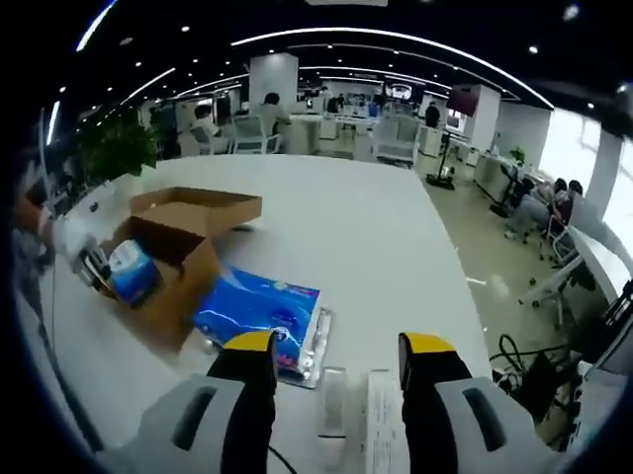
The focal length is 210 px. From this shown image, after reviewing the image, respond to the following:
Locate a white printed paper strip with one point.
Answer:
(383, 421)

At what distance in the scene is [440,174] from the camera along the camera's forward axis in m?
3.06

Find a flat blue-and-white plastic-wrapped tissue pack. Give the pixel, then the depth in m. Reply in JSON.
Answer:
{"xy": [259, 315], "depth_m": 0.201}

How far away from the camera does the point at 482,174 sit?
3.07 meters

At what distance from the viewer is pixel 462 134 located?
8.027 ft

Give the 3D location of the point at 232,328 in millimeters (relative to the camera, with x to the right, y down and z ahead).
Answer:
(-102, 92, 188)

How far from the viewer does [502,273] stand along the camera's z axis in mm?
1566

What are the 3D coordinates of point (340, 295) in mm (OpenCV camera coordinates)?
(16, 84, 311)

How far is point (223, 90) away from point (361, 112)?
3742 millimetres

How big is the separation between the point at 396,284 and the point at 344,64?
222.42 inches

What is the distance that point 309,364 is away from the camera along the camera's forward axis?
0.22 metres

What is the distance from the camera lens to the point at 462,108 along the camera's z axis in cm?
214.3

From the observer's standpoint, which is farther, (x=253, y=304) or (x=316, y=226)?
(x=316, y=226)

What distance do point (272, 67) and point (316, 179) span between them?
5251mm

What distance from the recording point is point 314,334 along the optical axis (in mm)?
244

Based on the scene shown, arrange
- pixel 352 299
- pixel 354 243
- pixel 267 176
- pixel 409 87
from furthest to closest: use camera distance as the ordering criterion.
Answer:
pixel 409 87 > pixel 267 176 > pixel 354 243 > pixel 352 299

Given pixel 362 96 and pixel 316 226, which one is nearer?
pixel 316 226

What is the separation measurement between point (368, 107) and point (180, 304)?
18.146 feet

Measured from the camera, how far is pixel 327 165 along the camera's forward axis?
812mm
